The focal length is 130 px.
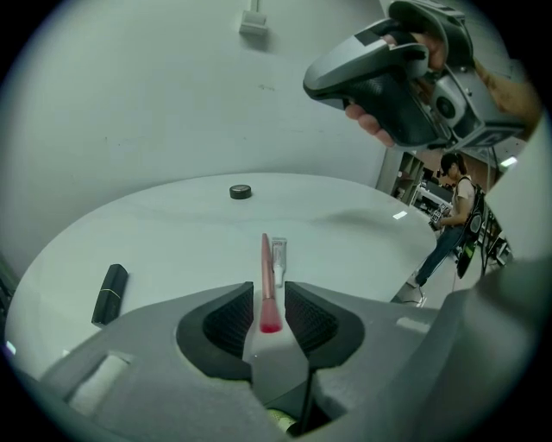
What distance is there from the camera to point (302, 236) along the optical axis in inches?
7.39

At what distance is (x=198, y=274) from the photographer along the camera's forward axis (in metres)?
0.12

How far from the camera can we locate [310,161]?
0.57 metres

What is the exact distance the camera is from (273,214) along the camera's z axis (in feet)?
0.77

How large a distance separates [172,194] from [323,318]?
40.5 cm

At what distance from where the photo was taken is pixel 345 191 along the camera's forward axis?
381 millimetres

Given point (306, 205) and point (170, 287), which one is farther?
point (306, 205)

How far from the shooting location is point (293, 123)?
453mm

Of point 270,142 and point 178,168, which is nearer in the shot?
point 178,168

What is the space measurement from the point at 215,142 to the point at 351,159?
717 millimetres

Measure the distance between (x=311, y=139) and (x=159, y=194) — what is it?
61.4cm

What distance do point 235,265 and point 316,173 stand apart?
0.61 metres

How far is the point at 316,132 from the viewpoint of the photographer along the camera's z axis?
1.674 ft

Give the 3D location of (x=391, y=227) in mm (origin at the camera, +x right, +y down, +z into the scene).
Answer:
(245, 17, 223)

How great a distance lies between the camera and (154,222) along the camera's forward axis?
193mm

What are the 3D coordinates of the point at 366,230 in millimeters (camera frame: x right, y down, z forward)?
(164, 20, 208)

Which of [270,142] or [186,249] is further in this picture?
[270,142]
